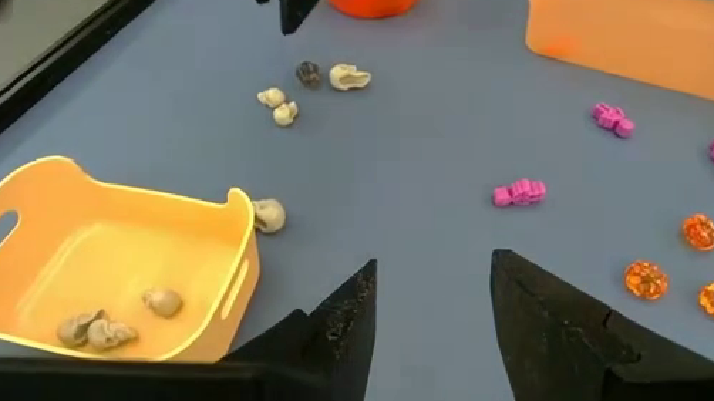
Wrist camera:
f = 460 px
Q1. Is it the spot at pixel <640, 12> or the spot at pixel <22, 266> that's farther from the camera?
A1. The spot at pixel <640, 12>

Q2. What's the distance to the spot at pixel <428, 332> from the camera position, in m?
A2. About 0.265 m

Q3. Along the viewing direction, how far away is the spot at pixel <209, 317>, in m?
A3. About 0.219 m

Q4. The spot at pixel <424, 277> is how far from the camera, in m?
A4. About 0.286 m

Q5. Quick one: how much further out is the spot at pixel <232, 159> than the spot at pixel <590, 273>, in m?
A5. About 0.073 m

